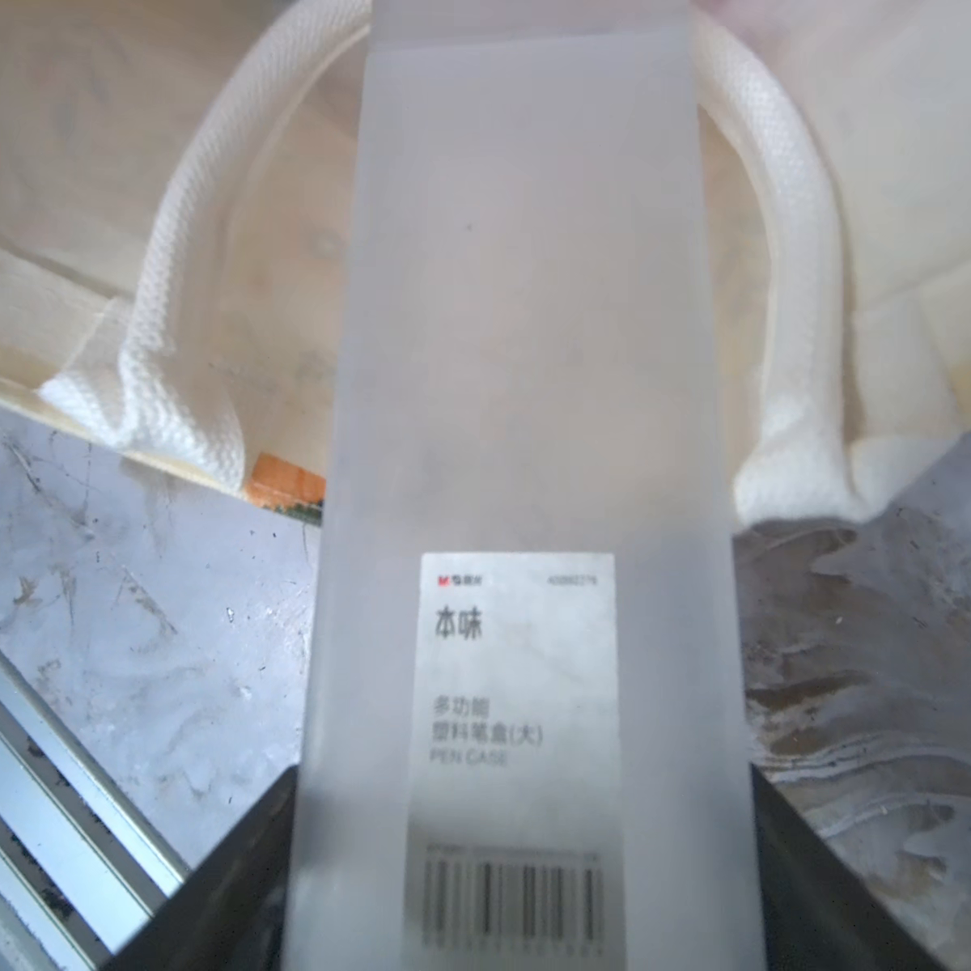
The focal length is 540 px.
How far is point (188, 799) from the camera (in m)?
0.224
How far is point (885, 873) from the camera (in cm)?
19.1
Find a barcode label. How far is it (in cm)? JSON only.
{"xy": [528, 901], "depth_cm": 7.5}
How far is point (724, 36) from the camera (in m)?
0.126
